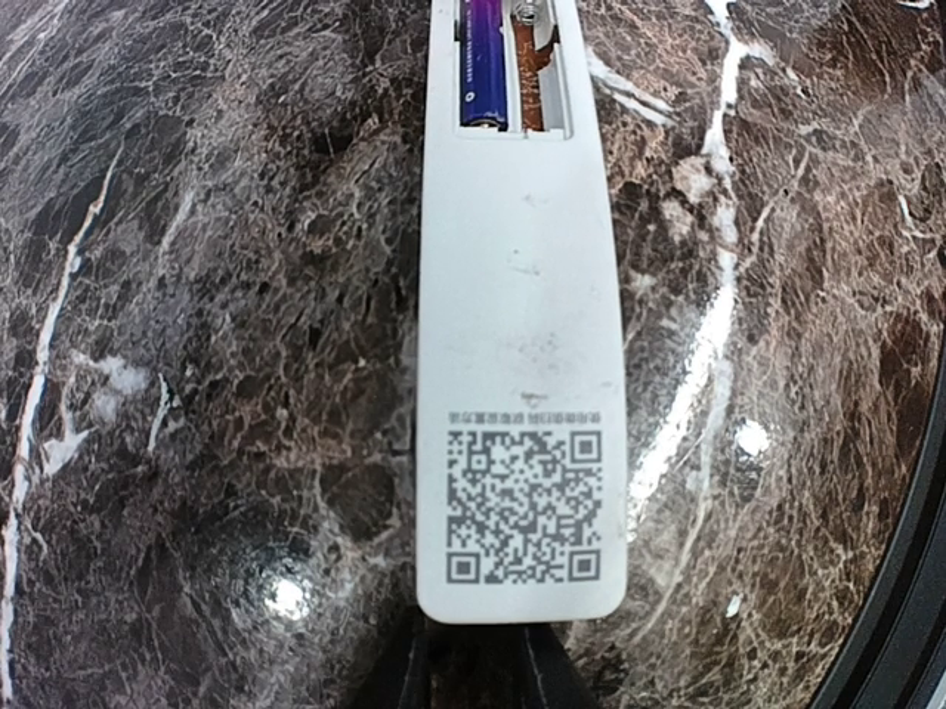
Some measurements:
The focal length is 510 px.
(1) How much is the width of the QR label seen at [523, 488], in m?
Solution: 0.025 metres
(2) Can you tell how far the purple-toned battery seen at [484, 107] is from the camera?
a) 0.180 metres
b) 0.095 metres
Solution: b) 0.095 metres
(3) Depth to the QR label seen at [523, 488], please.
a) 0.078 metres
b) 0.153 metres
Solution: a) 0.078 metres
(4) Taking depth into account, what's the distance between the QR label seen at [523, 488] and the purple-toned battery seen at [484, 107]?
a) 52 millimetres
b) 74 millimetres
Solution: b) 74 millimetres
